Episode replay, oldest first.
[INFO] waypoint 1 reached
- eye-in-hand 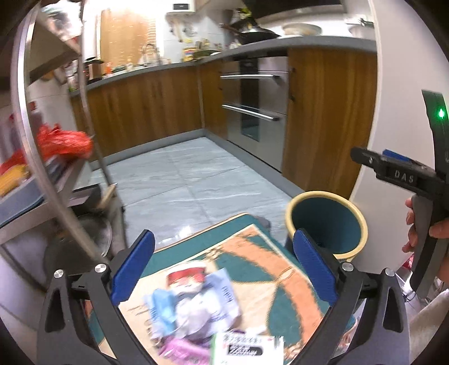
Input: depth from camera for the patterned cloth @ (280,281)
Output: 12.3 inches
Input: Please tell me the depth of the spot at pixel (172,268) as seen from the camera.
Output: 13.0 inches
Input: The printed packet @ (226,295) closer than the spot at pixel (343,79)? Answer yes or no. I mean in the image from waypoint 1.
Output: Yes
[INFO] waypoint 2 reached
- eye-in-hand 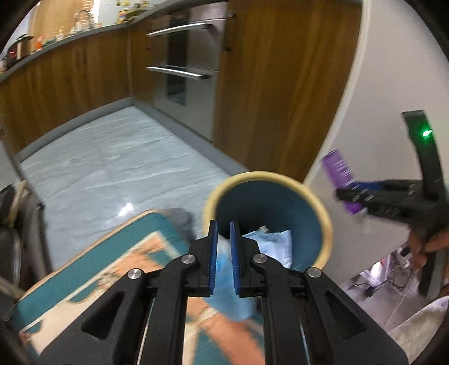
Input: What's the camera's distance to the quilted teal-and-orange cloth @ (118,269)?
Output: 8.9 inches
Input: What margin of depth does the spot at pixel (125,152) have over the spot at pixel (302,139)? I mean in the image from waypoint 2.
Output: 15.1 inches
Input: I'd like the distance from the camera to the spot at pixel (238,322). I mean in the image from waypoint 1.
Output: 9.8 inches
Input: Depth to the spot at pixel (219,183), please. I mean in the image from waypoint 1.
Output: 41.3 inches
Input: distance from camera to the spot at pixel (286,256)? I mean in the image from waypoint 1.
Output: 14.2 inches
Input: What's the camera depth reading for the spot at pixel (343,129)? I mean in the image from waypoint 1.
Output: 19.2 inches
